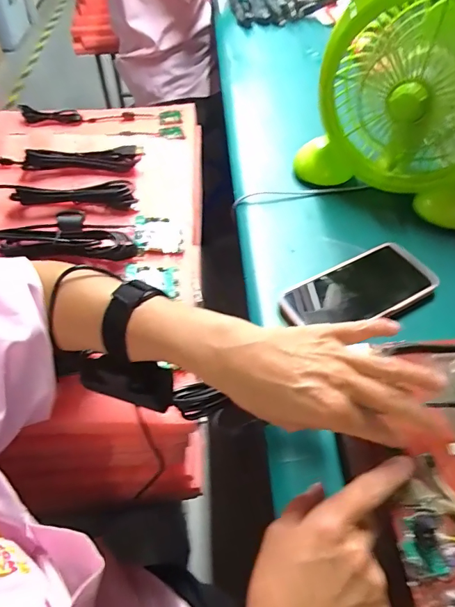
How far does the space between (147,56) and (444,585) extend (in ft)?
4.209

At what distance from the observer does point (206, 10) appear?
120.5cm

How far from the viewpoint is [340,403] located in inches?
9.53

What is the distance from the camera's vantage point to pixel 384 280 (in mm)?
586

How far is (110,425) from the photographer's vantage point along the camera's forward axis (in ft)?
1.212

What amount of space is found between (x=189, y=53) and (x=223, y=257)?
70.4 cm

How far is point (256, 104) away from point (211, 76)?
398mm

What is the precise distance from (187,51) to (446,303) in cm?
106.6

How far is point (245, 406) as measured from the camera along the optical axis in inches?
10.52

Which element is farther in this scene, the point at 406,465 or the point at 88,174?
the point at 88,174

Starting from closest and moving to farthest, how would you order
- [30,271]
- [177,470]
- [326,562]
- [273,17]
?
[326,562], [30,271], [177,470], [273,17]

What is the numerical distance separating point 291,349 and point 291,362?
1.0cm

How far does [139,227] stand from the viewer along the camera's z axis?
1.657 feet

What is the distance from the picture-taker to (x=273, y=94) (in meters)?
0.942

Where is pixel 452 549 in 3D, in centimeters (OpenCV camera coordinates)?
(13.4, 14.6, 24.7)

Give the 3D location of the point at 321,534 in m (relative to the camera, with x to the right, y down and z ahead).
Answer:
(0.052, 0.129, 0.232)

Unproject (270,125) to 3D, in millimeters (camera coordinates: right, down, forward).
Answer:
(105, -431, 1003)

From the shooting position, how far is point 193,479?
1.580 feet

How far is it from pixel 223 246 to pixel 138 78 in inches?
25.43

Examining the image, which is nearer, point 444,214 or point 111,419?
point 111,419

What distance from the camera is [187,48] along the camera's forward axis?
3.914 ft

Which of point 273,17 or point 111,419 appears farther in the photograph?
point 273,17

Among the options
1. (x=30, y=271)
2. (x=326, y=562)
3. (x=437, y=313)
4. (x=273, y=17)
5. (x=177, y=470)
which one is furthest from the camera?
(x=273, y=17)
